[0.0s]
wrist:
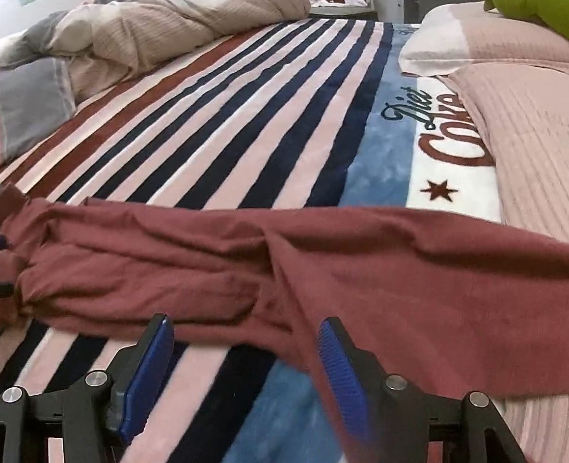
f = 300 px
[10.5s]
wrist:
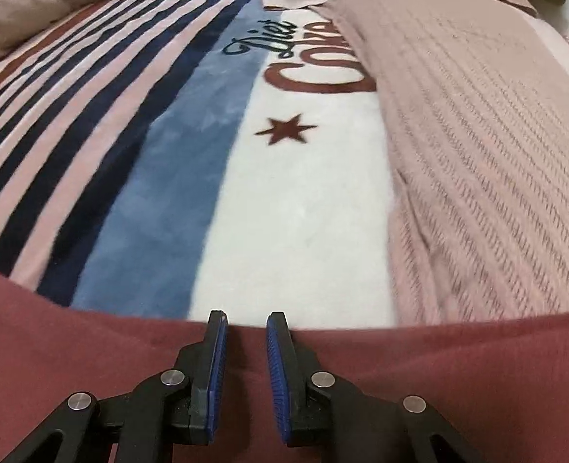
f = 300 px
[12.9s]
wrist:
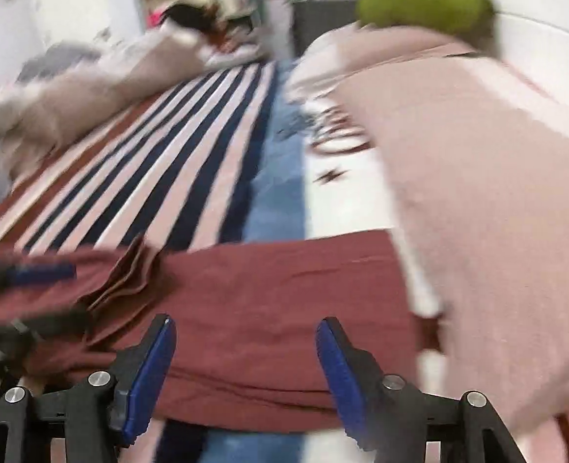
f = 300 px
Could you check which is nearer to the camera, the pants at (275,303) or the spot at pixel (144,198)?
The pants at (275,303).
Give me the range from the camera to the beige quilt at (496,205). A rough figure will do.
The camera is 20cm from the beige quilt at (496,205).
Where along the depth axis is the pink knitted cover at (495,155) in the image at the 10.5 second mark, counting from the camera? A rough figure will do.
I'd say 12cm.
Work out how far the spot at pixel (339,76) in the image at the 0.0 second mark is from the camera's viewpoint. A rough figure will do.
About 50cm from the camera.
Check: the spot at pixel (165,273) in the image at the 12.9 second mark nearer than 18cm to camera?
no
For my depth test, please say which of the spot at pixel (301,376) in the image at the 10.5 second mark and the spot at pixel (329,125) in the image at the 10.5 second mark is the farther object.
Probably the spot at pixel (329,125) in the image at the 10.5 second mark.
